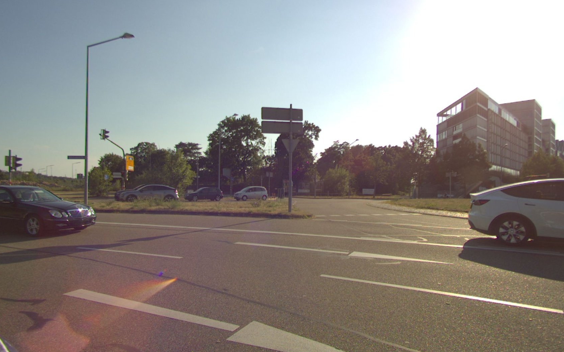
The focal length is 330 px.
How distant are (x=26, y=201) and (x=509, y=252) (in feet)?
46.2

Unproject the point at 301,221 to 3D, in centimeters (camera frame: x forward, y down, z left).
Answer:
(1445, 190, -85)

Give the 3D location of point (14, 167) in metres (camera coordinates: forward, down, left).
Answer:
(20.79, -0.54, 17.04)

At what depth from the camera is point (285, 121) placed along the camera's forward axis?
15667 mm

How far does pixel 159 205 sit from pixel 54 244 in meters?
11.1

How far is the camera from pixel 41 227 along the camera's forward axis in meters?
9.67

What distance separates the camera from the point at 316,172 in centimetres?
7499

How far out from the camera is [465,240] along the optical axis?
9.46 metres

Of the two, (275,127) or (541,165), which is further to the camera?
(541,165)

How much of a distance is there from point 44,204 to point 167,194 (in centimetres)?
1501

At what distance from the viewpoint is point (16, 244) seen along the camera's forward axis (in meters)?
8.57

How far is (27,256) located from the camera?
7.05 metres

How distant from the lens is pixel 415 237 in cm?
986

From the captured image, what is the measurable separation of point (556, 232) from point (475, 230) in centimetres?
159

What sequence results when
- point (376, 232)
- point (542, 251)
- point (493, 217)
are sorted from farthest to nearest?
point (376, 232), point (493, 217), point (542, 251)

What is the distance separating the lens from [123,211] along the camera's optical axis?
1695 cm

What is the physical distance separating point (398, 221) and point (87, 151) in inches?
705

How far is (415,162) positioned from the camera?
6289 cm

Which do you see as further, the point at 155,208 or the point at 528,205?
the point at 155,208

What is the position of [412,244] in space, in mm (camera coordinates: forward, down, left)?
(8909, 1750, -3429)

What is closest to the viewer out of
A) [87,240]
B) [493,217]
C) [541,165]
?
[493,217]

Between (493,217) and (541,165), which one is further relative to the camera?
(541,165)

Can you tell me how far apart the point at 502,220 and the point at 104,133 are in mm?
28501
